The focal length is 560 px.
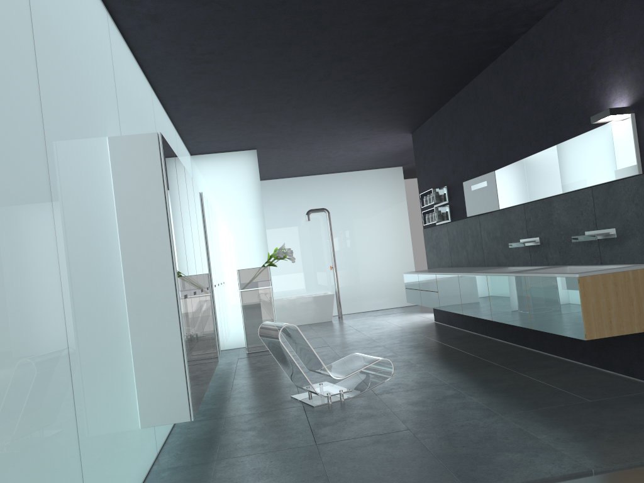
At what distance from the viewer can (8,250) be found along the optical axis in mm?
2299

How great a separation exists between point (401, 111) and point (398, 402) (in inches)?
215

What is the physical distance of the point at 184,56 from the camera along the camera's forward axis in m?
5.94

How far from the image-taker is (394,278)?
1498 centimetres

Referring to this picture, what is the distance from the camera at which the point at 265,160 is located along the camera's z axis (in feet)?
39.5

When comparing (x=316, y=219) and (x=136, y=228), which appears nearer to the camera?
(x=136, y=228)

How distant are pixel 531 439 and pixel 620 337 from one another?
2.03 metres

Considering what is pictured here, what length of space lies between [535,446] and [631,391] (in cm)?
159

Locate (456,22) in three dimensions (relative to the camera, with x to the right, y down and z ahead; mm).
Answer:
(1425, -2444, 5891)

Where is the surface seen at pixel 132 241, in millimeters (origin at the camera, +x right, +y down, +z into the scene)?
(-1435, -94, 4219)

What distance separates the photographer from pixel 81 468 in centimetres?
285

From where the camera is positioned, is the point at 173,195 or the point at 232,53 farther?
the point at 232,53

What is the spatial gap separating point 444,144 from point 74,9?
6.81 m

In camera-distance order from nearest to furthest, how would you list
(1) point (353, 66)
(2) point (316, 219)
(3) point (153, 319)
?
(3) point (153, 319), (1) point (353, 66), (2) point (316, 219)

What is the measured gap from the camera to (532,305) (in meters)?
5.48

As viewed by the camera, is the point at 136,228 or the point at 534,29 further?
the point at 534,29

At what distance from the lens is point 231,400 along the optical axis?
6356mm

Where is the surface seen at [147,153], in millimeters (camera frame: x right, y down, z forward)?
(-1331, -766, 4251)

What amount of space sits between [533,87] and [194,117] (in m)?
4.69

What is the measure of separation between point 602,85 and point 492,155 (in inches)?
97.9

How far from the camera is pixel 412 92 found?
8292mm

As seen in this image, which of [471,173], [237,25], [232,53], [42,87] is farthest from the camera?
[471,173]

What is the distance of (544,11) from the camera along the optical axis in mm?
5886
